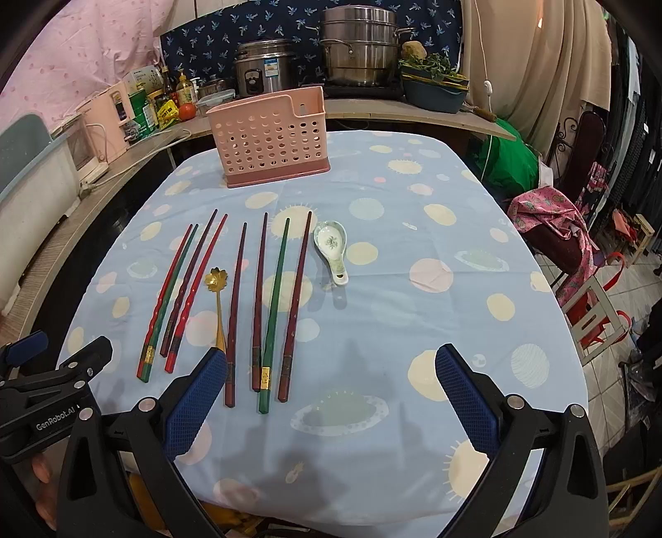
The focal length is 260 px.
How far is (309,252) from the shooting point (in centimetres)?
29.2

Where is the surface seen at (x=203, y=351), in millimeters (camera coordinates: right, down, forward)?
(-124, 70, 217)

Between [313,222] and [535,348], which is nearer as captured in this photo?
[535,348]

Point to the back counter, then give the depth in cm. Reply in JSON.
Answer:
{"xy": [386, 109], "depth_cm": 62.5}

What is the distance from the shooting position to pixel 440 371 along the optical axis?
0.105m

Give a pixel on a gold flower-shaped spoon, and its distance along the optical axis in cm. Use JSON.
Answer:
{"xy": [218, 306], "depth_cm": 25.1}

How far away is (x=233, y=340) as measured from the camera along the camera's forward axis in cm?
22.2

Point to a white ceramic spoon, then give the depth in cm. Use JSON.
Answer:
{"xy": [331, 248], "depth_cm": 29.1}

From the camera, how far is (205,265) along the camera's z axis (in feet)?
0.945

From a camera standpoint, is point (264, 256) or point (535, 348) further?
point (264, 256)

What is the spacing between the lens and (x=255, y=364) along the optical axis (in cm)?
20.3

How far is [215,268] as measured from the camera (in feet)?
0.891

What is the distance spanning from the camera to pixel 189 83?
755 millimetres

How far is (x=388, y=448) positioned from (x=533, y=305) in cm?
21.9

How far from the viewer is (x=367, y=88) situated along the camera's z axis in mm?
687

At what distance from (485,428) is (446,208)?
0.332 metres

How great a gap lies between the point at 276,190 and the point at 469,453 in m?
0.418

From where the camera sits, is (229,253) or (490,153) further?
(490,153)

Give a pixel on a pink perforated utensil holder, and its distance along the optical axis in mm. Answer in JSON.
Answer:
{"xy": [271, 138], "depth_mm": 352}

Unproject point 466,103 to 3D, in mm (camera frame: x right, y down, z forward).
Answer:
(626, -817, 869)

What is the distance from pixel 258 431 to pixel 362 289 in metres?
0.162
